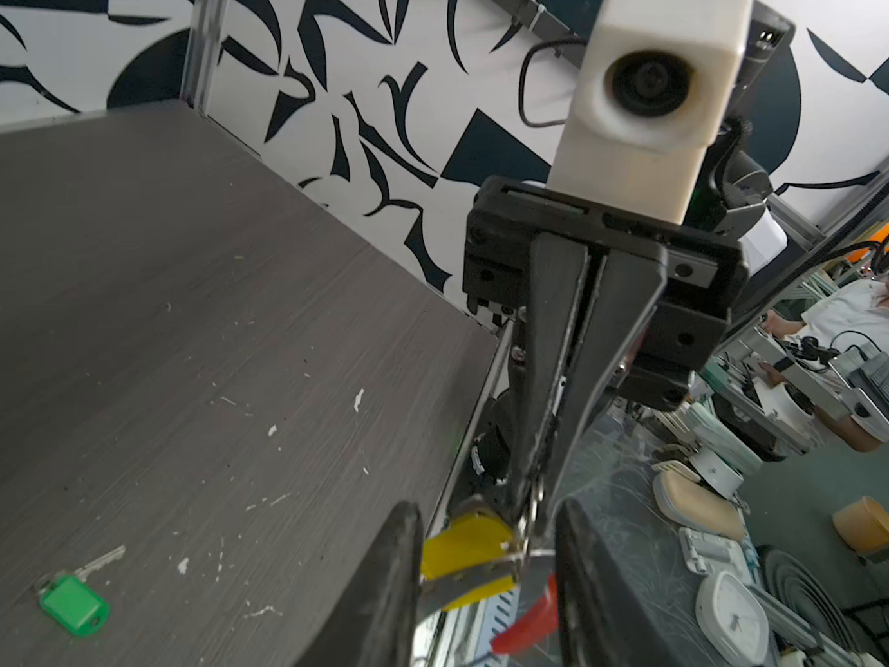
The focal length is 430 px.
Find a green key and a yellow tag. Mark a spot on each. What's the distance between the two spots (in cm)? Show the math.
Green key: pixel (72, 602), depth ≈ 32.3 cm
Yellow tag: pixel (471, 543), depth ≈ 11.3 cm
Difference across the image ≈ 34.5 cm
Depth difference = 32.3 - 11.3 = 21.0 cm
Distance = √(difference across the image² + depth difference²) = √(34.5² + 21.0²) = 40.4 cm
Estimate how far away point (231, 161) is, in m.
0.75
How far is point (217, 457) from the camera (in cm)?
44.0
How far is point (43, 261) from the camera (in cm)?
47.4
